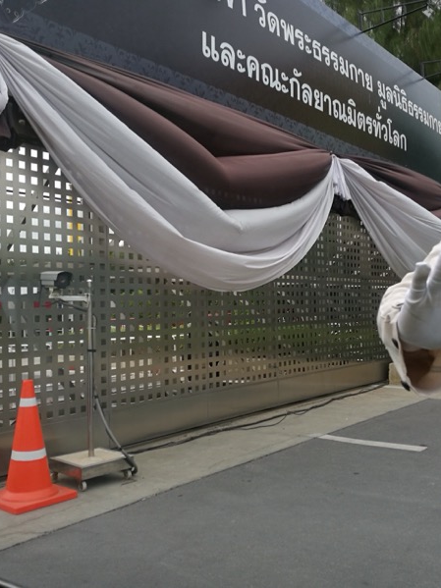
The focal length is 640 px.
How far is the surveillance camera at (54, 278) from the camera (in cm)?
470.3
